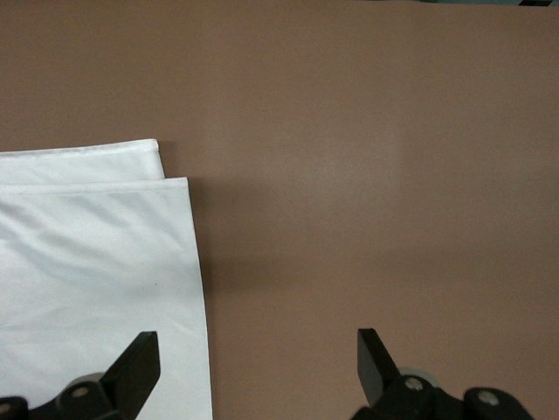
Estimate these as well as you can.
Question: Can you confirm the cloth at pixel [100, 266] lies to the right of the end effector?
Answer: Nope.

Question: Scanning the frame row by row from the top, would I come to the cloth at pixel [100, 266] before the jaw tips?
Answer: Yep.

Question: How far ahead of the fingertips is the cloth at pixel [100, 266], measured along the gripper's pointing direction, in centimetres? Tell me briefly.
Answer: The cloth at pixel [100, 266]: 17.4 centimeters.

